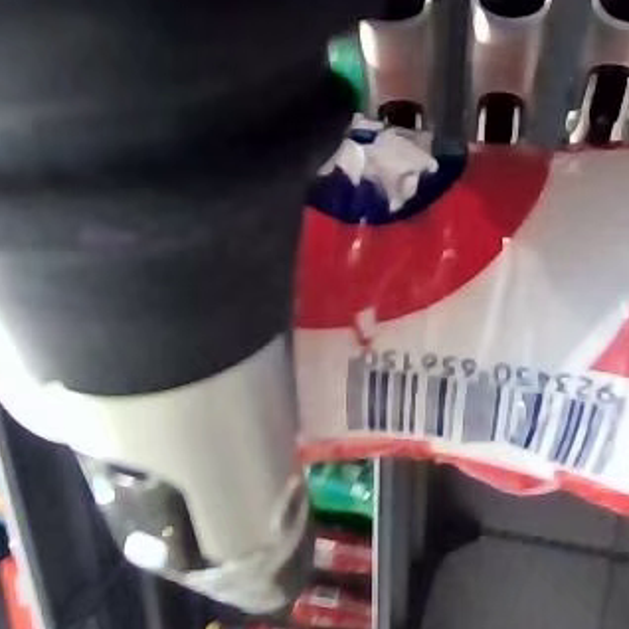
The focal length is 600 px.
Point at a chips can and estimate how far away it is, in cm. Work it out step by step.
Location: (533, 321)
Edges: (522, 147), (522, 495)
Span in pixels = 495 - 147 = 348 px
True span: about 5.8 cm
Distance = focal length * true span / span in pixels = 600 * 5.8 / 348 = 10.0 cm
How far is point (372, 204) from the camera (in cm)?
9.8
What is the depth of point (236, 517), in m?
0.080
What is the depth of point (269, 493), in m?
0.082
